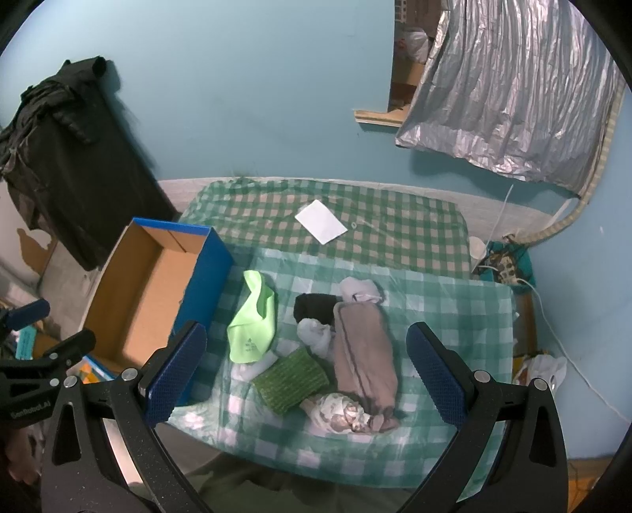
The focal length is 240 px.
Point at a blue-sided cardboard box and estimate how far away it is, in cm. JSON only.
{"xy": [163, 276], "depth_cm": 47.0}
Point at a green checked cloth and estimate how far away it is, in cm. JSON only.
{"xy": [395, 230], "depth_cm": 87.6}
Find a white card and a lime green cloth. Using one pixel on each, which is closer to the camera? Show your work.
White card: pixel (316, 218), depth ≈ 91.4 cm
Lime green cloth: pixel (251, 328), depth ≈ 40.0 cm
Comparison: 40.0 < 91.4
Closer to the camera: lime green cloth
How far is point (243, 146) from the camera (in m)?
0.86
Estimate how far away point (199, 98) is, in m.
0.67
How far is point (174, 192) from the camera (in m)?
1.17
